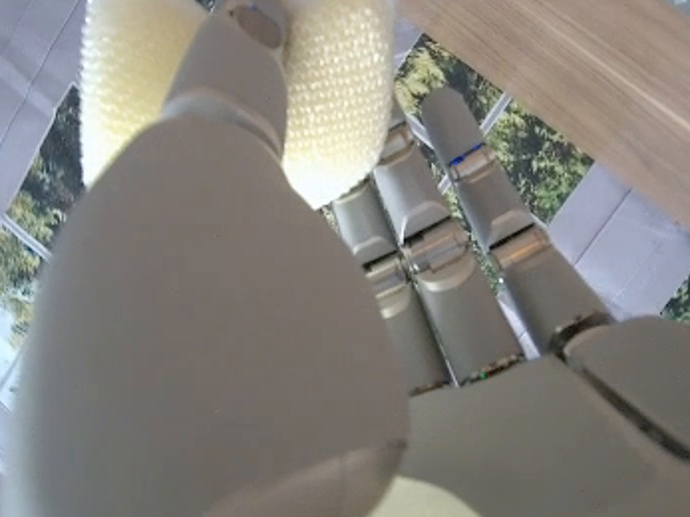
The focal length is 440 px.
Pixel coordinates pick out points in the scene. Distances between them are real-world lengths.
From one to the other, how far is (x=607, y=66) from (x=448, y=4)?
0.497ft

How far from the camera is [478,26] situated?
0.403 metres

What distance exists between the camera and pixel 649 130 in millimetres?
353

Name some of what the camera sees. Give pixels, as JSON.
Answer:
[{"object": "sponge", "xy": [329, 70]}]

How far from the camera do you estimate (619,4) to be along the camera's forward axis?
261 millimetres

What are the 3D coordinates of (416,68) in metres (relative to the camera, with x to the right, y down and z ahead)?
(0.079, -0.192, 0.497)

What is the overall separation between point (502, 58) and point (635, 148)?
0.140 m

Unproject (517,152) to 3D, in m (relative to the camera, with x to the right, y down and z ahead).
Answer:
(0.189, -0.106, 0.489)

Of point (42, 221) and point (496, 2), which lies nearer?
point (496, 2)

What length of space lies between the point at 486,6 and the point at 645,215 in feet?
0.921

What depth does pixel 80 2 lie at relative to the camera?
0.558m

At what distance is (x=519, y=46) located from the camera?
38.3 centimetres

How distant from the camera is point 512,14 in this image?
13.70 inches

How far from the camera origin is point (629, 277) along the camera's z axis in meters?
0.485

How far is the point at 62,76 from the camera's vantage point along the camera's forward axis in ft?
1.855

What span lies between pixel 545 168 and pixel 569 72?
0.456 feet
